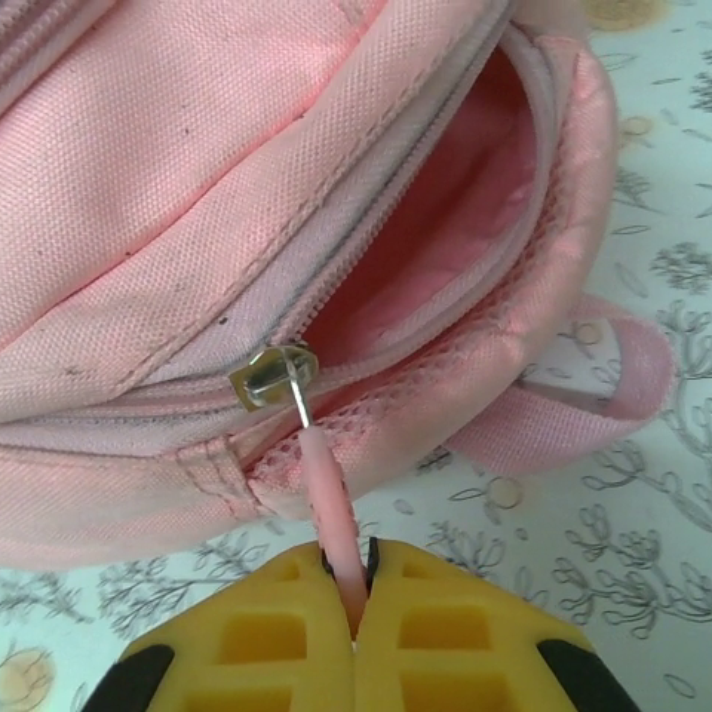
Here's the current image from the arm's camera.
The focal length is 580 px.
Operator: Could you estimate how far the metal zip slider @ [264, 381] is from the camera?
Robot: The camera is 9.1 centimeters from the metal zip slider @ [264, 381].
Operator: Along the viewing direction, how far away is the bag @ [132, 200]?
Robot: About 8.5 centimeters.
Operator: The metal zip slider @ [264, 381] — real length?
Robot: Roughly 1.3 centimeters at its longest.
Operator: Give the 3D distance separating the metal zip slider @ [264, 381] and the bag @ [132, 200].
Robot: Close to 3.3 centimeters.
